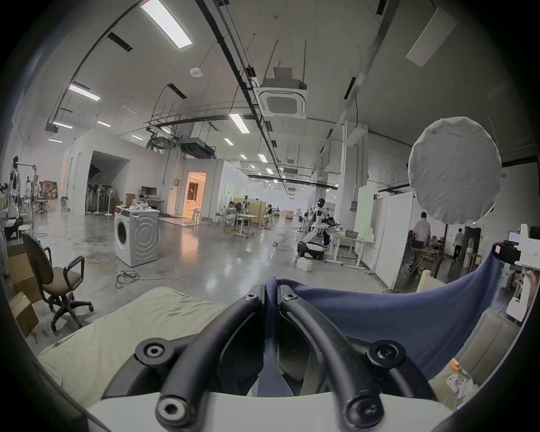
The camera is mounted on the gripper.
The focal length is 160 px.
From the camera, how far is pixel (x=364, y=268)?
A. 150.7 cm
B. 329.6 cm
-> B
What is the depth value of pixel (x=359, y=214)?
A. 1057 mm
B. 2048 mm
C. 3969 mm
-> C
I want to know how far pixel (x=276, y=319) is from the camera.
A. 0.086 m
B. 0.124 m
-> A
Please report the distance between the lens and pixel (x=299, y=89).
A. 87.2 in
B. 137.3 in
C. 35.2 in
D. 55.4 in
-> A
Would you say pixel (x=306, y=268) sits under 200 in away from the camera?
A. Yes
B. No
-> A
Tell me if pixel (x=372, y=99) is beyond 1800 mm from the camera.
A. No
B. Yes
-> B
